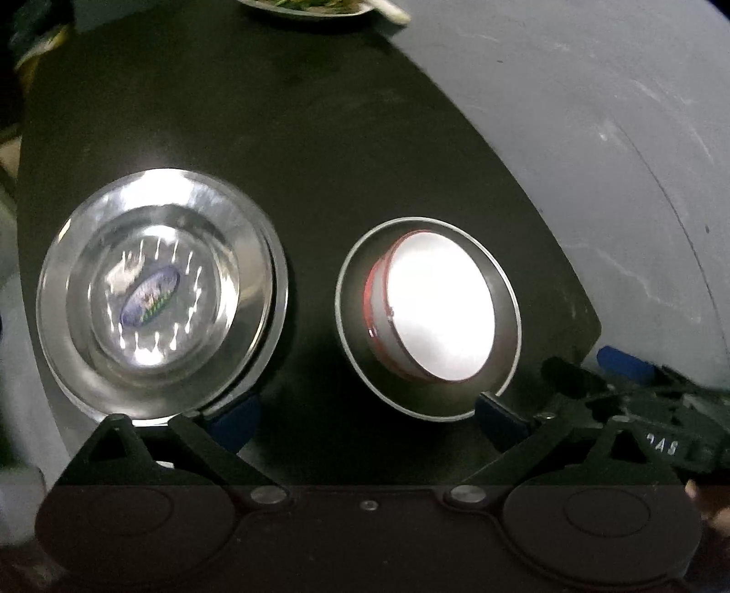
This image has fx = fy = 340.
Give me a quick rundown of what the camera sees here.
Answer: A dark tabletop holds a stack of shiny metal plates on the left and a round dish on the right with a pale, red-edged round object in it. Part of another dish with something green on it shows at the top edge. Black gripper parts are along the bottom, and a grey surface is visible to the right.
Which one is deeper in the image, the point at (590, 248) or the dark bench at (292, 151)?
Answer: point at (590, 248)
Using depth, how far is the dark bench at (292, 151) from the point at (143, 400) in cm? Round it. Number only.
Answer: 23
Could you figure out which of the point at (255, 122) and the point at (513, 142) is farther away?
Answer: point at (513, 142)
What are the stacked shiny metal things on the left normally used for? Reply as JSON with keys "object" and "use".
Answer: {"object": "metal plates", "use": "serving or eating food"}
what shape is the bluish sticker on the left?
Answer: Oval
